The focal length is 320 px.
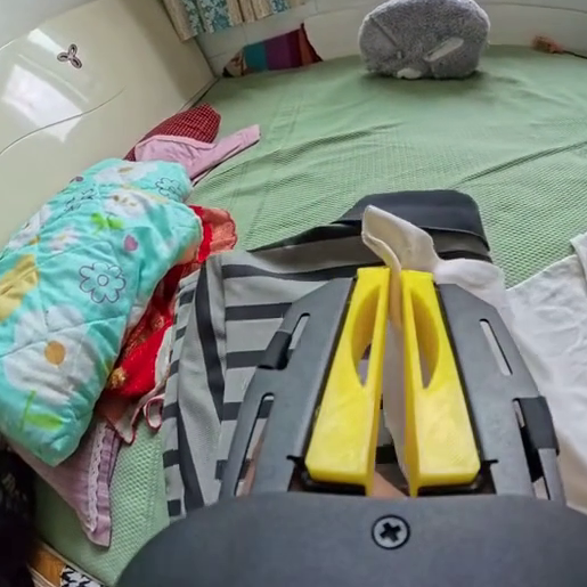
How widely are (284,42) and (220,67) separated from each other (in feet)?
0.93

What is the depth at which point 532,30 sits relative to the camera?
70.3 centimetres

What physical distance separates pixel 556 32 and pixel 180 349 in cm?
148.7

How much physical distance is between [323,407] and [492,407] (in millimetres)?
42

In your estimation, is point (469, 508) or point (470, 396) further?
point (470, 396)

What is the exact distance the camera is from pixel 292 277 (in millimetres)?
227

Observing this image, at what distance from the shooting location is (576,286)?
0.26m

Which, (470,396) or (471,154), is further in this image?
(471,154)

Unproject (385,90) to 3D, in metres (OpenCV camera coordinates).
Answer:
(0.207, -0.532, 0.715)

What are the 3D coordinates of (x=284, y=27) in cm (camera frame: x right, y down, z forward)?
(-10.7, -94.5, 94.8)

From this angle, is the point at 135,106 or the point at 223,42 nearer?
the point at 135,106

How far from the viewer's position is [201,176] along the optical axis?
0.70m

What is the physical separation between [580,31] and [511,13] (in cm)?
30.0

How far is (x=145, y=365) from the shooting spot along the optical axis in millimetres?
390

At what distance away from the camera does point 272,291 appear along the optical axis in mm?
217

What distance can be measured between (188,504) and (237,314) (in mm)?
118

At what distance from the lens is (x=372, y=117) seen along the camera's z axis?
0.63m

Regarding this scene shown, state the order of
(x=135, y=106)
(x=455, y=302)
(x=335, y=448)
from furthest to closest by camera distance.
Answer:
(x=135, y=106) > (x=455, y=302) > (x=335, y=448)

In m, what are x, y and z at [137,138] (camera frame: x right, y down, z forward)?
(-0.448, -0.402, 0.789)

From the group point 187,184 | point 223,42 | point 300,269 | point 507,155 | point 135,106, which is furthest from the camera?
point 223,42

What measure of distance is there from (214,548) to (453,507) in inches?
1.77

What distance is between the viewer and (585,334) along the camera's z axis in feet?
0.77

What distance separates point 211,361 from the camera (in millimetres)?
204
